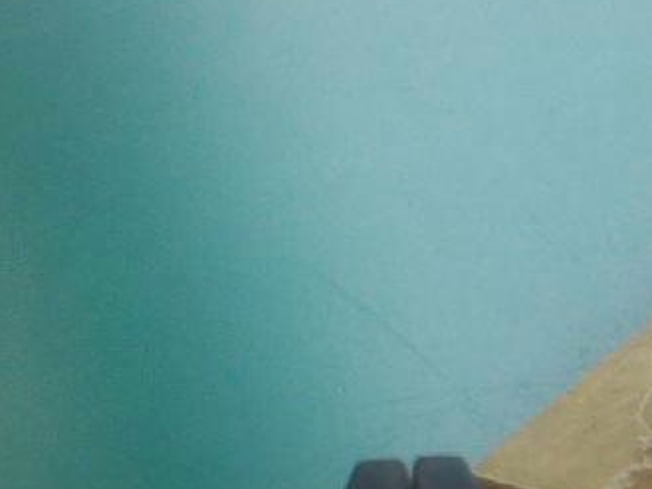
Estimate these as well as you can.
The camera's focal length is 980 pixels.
pixel (123, 103) camera range:
18.5in
depth reading for pixel (431, 228):
17.2in
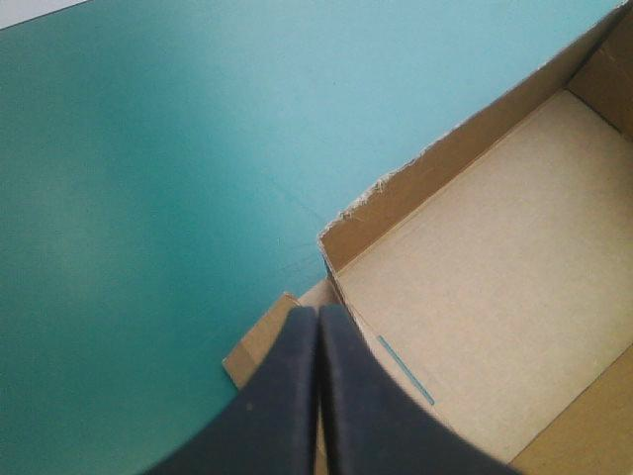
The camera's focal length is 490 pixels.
pixel (454, 261) camera range:
13.9in
depth reading for pixel (98, 392):
13.6in
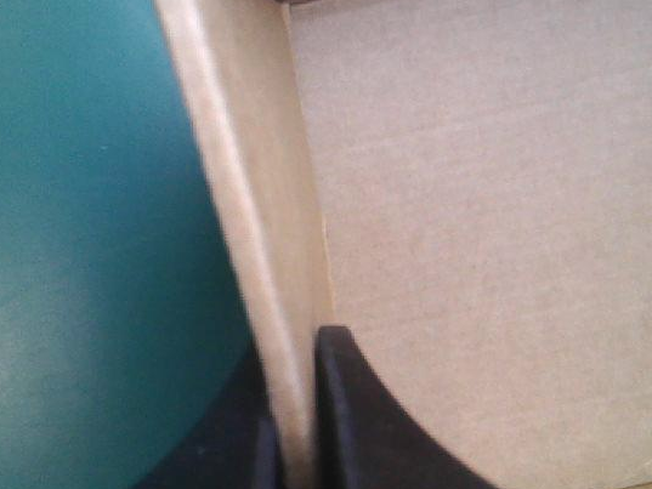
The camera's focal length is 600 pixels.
pixel (103, 418) camera range:
7.8in
depth reading for pixel (483, 194):
7.2in
